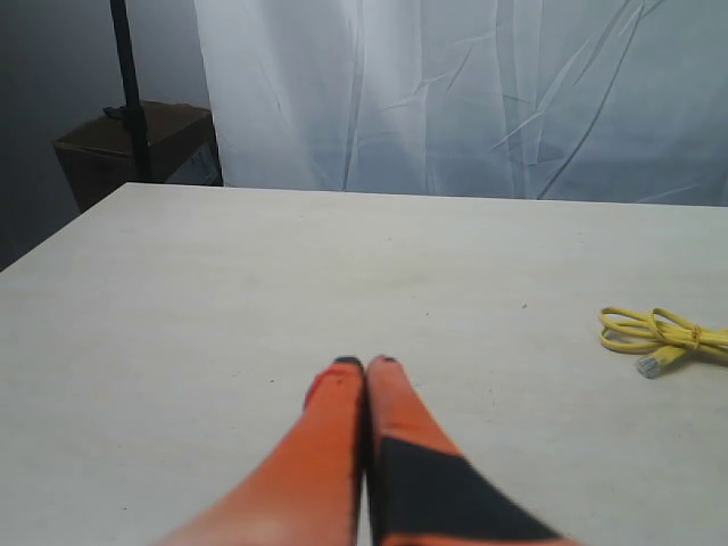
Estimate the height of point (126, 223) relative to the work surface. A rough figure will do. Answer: Approx. 0 inches.
